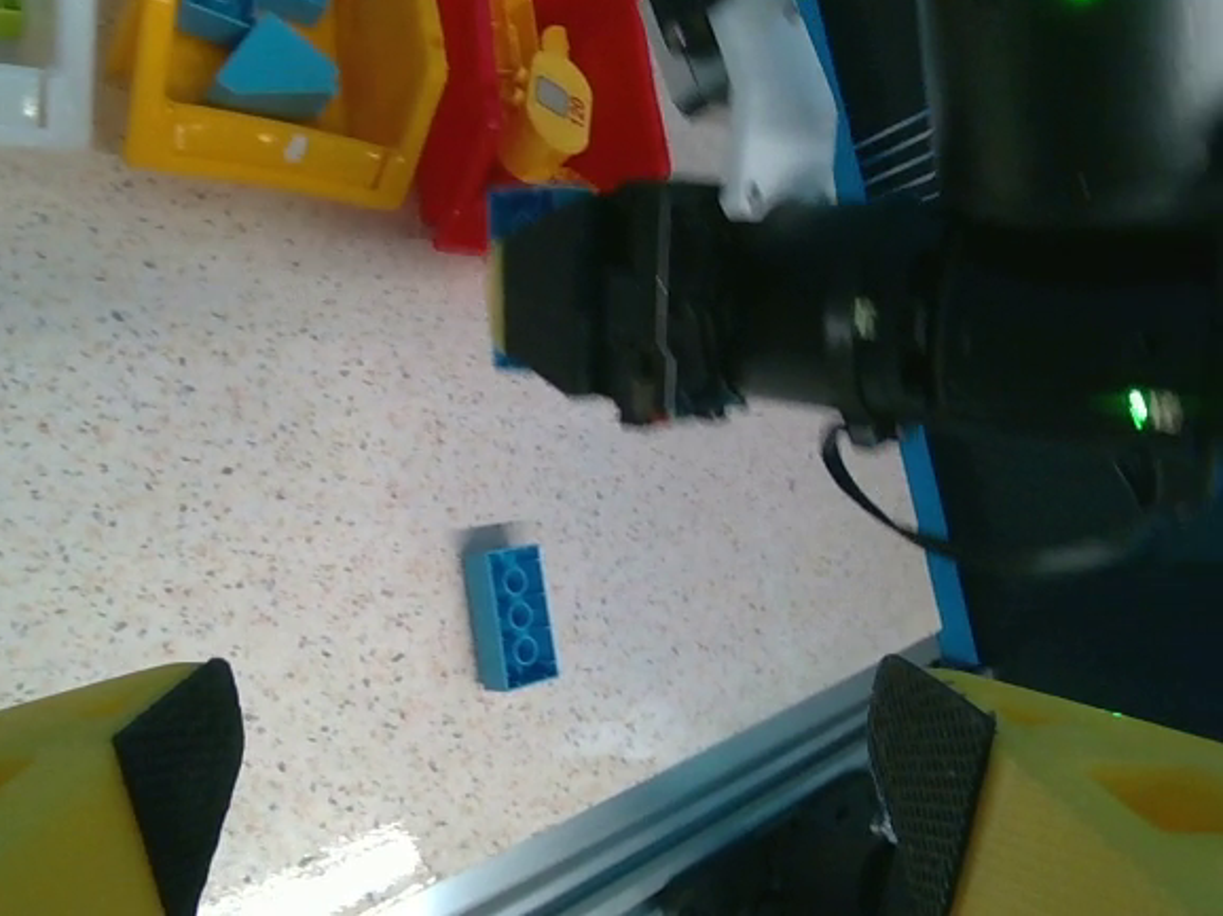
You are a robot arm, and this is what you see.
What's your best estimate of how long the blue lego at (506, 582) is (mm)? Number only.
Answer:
64
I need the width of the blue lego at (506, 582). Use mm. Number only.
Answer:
35
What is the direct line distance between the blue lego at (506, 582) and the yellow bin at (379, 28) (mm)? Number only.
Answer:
267
